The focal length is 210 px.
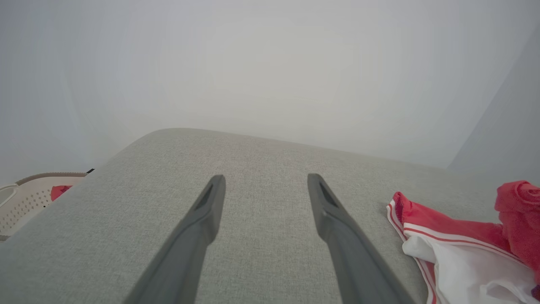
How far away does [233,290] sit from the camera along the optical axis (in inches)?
7.87

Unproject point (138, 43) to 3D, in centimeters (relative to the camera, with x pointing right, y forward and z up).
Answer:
(-36.8, 57.3, 28.7)

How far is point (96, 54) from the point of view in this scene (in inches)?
23.21

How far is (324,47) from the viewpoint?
0.558 meters

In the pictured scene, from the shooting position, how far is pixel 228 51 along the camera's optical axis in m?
0.575

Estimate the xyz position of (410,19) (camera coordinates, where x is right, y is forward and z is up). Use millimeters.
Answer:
(364, 517, 325)

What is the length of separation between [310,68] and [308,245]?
0.486 m

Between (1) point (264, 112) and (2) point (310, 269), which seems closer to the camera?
(2) point (310, 269)

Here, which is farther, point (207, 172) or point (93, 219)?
point (207, 172)

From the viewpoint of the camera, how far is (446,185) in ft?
1.172

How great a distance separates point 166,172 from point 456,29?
2.512 ft

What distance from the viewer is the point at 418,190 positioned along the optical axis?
1.107 ft

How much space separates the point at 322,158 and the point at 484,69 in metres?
0.578

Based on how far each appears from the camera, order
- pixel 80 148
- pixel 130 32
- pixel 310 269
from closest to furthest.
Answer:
pixel 310 269
pixel 130 32
pixel 80 148

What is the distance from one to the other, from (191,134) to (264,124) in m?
0.272

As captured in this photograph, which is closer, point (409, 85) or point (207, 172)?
point (207, 172)

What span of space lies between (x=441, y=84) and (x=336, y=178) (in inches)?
20.04

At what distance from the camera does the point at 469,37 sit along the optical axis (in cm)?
52.0

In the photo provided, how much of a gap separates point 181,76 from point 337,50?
0.453 meters

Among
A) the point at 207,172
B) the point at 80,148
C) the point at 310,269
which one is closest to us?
the point at 310,269

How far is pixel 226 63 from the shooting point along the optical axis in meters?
0.591

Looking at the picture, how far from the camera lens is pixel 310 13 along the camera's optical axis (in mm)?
525

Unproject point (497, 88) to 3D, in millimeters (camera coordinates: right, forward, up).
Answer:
(664, 564, 166)
